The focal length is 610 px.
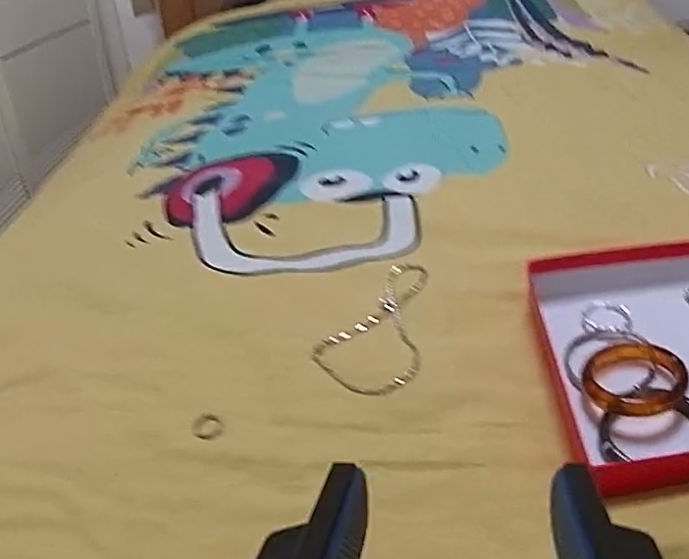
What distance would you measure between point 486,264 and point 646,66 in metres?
0.814

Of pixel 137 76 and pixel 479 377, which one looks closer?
pixel 479 377

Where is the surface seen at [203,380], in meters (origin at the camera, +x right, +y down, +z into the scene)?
(-0.116, 0.079, 0.476)

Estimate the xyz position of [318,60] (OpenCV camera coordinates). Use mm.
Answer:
(-70, -481, 1268)

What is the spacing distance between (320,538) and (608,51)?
4.283 ft

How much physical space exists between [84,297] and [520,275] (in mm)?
465

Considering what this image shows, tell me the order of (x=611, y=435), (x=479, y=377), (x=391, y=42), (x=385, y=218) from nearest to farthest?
1. (x=611, y=435)
2. (x=479, y=377)
3. (x=385, y=218)
4. (x=391, y=42)

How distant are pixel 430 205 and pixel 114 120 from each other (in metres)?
0.948

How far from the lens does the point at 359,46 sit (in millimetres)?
1325

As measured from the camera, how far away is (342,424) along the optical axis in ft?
1.354

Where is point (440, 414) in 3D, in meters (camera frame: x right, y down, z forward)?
(0.064, 0.092, 0.401)

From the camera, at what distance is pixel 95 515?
386mm

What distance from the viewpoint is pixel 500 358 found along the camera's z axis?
430 millimetres

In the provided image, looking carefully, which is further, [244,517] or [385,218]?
[385,218]

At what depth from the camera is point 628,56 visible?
43.42 inches

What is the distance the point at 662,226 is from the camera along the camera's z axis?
0.530m

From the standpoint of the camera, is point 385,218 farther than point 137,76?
No

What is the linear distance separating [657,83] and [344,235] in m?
0.718

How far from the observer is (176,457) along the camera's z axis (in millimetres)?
415

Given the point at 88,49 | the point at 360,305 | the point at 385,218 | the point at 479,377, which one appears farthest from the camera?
the point at 88,49

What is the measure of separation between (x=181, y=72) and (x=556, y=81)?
90.7 centimetres

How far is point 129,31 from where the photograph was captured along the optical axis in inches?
75.84

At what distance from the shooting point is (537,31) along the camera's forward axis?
1272 millimetres
